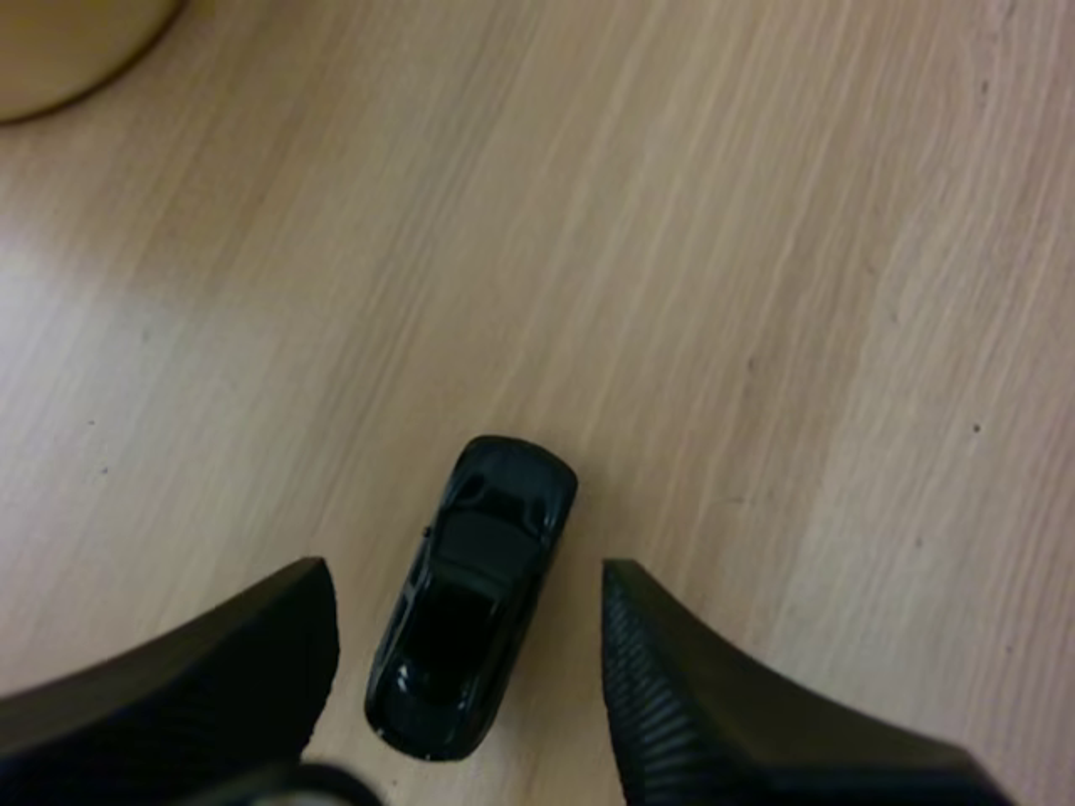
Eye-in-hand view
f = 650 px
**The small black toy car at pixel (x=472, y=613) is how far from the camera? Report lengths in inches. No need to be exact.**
The distance from the camera to the small black toy car at pixel (x=472, y=613) is 5 in.

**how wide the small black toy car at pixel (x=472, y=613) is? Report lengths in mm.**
In reality, the small black toy car at pixel (x=472, y=613) is 28 mm wide.

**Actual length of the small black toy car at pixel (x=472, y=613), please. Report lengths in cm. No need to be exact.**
Judging from the image, the small black toy car at pixel (x=472, y=613) is about 7 cm long.

